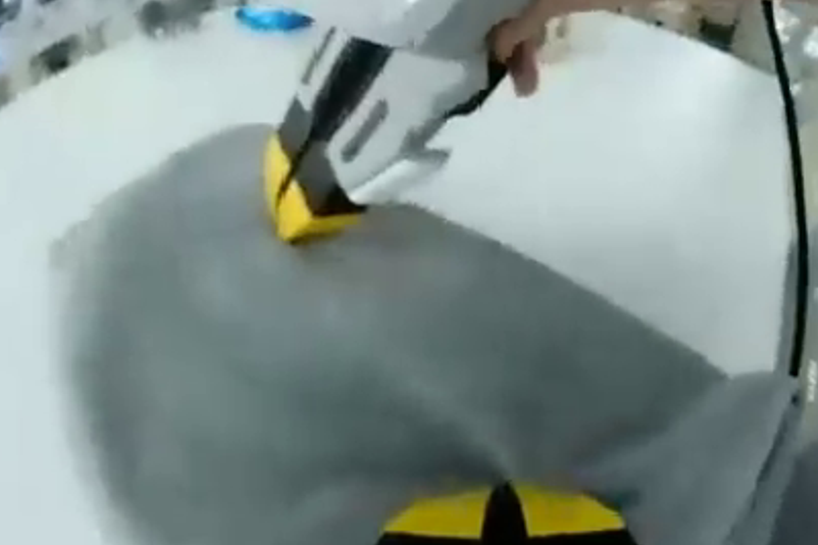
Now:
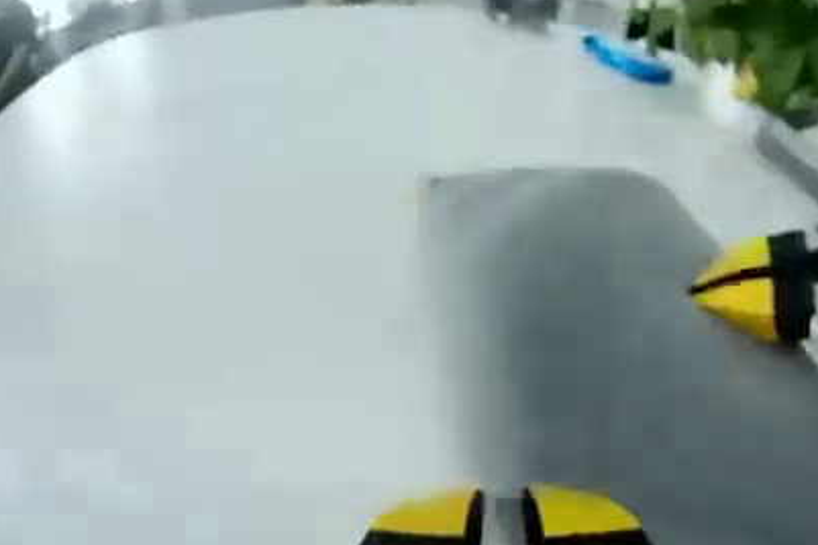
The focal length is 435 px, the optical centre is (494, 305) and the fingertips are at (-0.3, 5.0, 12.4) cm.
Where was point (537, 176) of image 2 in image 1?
[133, 182]
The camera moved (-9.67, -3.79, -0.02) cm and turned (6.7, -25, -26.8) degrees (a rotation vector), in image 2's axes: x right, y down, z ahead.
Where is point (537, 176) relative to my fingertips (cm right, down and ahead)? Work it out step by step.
Same point in image 1: (133, 182)
Lens distortion: too large to triangulate
Depth ≈ 27.4 cm
Right of the camera ≈ 2.8 cm
Down from the camera ≈ -8.4 cm
Offset = (right, down, depth) − fingertips = (2.8, -8.4, 27.4) − (-0.3, 5.0, 12.4) = (3.1, -13.4, 15.0) cm
Would the fingertips close on that exact spot? no
